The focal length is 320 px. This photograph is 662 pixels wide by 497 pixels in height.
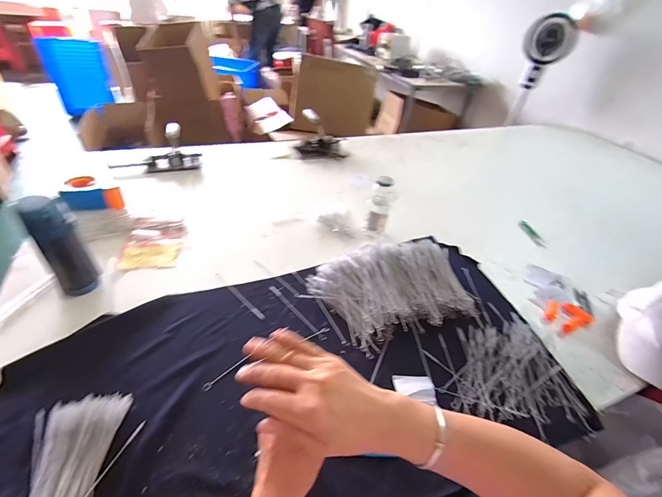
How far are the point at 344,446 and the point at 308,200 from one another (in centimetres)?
71.8

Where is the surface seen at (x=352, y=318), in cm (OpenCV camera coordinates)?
(4.2, 13.7, 62.5)

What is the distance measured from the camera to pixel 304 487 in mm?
311

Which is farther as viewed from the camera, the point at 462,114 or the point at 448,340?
the point at 462,114

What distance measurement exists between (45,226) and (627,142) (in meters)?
1.94

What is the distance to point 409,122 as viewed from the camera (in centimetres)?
217.2

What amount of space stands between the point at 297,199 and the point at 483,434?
73.6 cm

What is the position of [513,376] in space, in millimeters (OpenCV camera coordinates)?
(324, 226, 568)

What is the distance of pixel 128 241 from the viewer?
2.386 feet

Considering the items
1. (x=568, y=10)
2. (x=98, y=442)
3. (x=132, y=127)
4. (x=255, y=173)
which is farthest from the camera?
(x=132, y=127)

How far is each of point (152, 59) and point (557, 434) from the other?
217.5 centimetres

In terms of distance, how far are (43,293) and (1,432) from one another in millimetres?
258

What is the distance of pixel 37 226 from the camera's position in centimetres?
52.8

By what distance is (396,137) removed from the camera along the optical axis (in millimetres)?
1329

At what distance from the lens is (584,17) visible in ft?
4.92

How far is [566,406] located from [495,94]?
199.2 centimetres

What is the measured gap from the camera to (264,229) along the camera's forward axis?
817mm

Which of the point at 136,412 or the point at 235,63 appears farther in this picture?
the point at 235,63

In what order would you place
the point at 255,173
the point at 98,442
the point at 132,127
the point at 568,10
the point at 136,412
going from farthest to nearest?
the point at 132,127 > the point at 568,10 > the point at 255,173 > the point at 136,412 > the point at 98,442

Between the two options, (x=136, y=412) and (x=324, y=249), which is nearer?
(x=136, y=412)

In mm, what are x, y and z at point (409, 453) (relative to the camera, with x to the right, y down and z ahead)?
(74, 191, 299)

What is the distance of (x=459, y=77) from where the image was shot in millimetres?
2112

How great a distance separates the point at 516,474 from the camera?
0.30 meters
